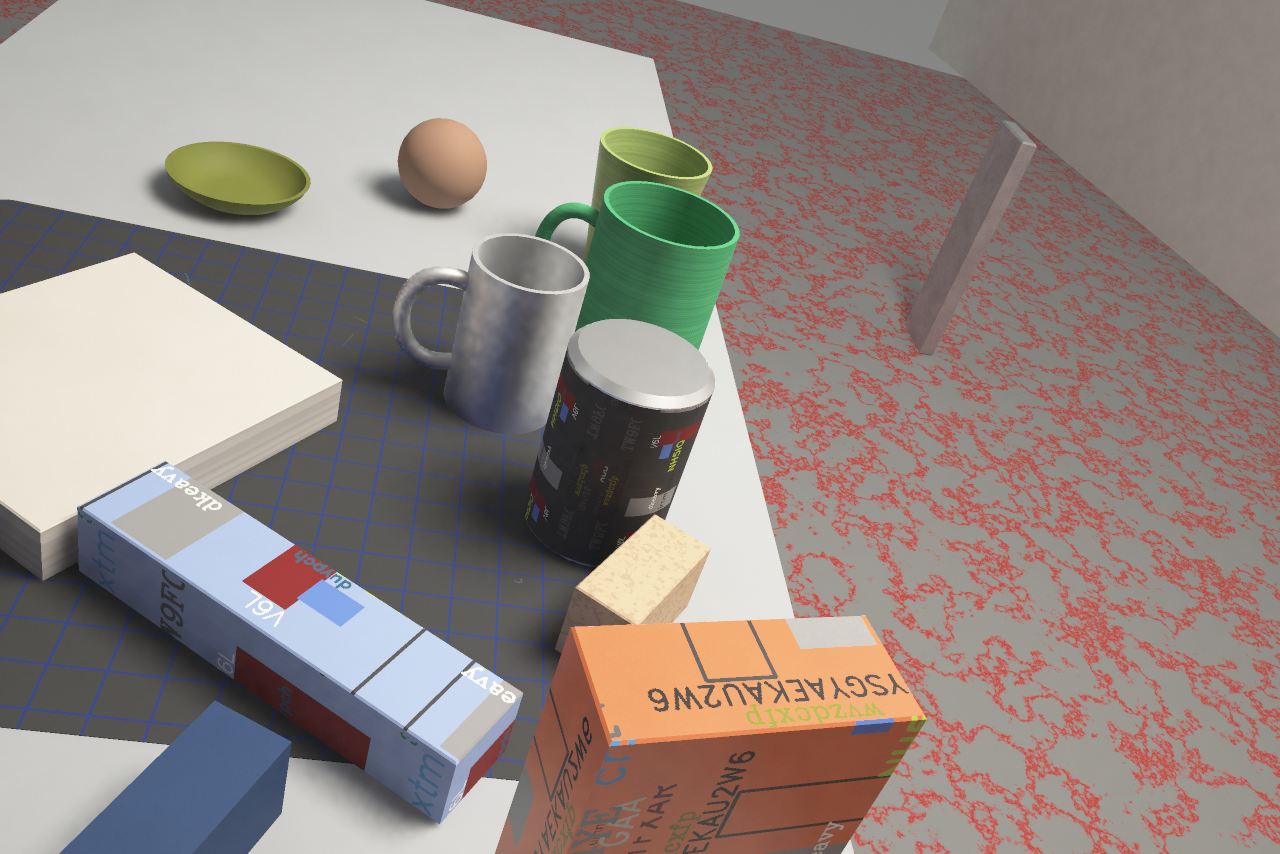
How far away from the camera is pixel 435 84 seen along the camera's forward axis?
1052 mm

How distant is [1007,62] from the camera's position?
4.781m

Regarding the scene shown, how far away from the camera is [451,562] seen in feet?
1.758

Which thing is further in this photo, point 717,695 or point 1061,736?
point 1061,736

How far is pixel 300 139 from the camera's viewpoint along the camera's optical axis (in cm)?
87.4

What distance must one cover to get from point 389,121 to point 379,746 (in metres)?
0.671

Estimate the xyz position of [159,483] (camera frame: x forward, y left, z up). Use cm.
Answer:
(47.2, 20.8, -2.4)

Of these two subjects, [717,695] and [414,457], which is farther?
[414,457]

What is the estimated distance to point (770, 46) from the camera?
15.021ft

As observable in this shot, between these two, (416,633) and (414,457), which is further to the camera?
(414,457)

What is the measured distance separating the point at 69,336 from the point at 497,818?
12.93 inches

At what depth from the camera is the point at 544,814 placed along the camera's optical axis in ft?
0.963

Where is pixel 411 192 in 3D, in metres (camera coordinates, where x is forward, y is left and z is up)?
(0.820, 0.172, 0.176)

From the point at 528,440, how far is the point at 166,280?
0.221 m

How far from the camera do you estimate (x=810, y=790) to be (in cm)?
29.3

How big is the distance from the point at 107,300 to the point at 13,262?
0.334 feet

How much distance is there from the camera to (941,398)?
8.059 ft
